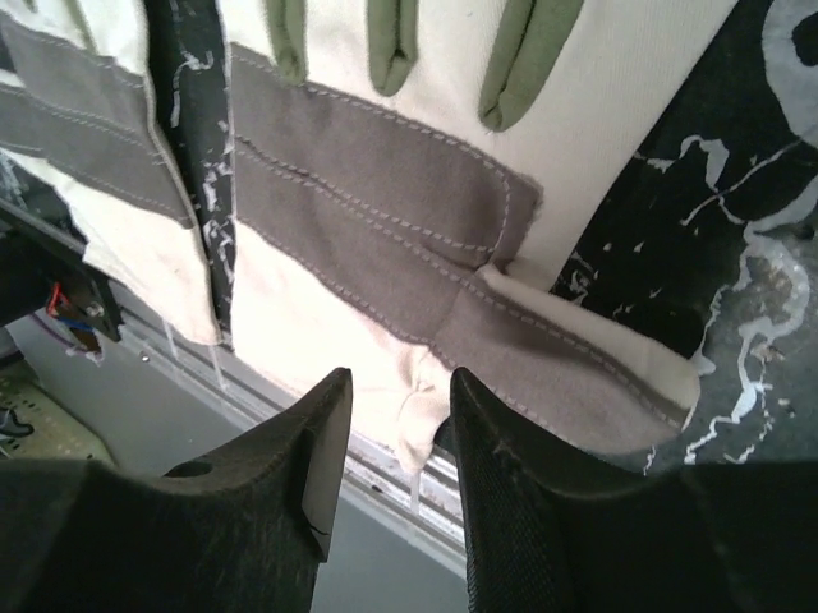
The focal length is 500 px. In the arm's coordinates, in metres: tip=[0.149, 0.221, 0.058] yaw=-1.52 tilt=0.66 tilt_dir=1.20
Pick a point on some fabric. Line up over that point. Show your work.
Fabric: pixel (78, 114)
Spot straight below the gripper: (453, 330)
Offset right in the picture ≈ -0.215 m
Offset up in the picture ≈ 0.040 m
Picture right, in the arm's axes = (cos(yaw), sin(yaw)) = (cos(-1.52), sin(-1.52)) = (0.051, -0.999)
Picture up, in the arm's axes = (-sin(yaw), cos(yaw)) = (0.999, 0.051)
Move = offset right · picture right + offset up · picture up = -0.215 · (0.051, -0.999) + 0.040 · (0.999, 0.051) = (0.029, 0.217) m
Goal = tip + move = (0.149, 0.221) + (0.029, 0.217) = (0.178, 0.438) m
Distance to move = √(0.029² + 0.217²) = 0.219 m
Lined up before moving (within 0.02 m)? 0.219 ≥ 0.02, so no
